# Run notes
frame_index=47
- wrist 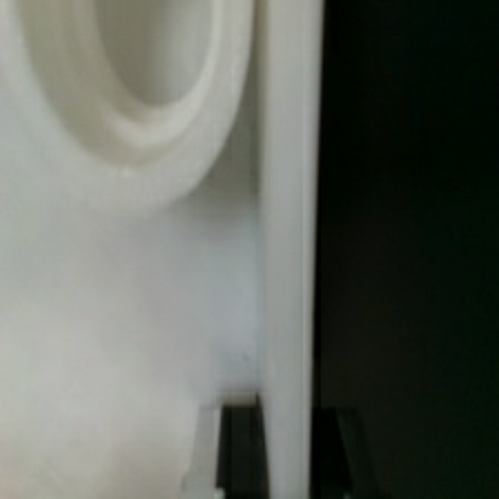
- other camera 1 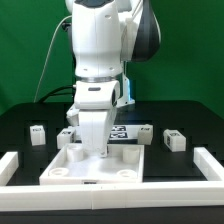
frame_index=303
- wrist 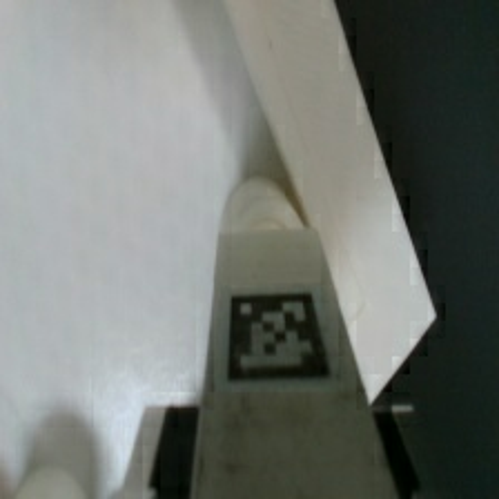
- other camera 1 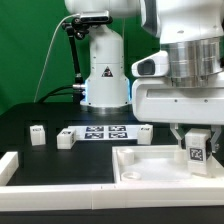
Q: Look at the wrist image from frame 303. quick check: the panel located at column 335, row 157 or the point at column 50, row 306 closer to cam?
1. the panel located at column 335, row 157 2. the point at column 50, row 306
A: 1.
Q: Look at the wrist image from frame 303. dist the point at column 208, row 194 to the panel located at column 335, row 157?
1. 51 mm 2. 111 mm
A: 1.
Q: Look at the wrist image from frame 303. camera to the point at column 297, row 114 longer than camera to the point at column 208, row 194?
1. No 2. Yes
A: 1.
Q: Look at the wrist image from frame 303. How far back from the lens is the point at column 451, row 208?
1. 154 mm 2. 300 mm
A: 1.
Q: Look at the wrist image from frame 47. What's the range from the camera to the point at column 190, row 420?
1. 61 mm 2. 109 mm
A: 2.
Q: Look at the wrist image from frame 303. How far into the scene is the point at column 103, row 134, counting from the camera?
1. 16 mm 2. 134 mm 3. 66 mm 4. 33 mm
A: 2.
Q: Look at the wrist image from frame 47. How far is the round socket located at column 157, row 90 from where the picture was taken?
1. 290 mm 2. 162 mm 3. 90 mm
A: 3.
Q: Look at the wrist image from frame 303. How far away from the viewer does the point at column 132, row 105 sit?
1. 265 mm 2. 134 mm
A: 2.
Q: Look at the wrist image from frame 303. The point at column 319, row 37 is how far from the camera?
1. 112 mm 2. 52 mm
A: 1.
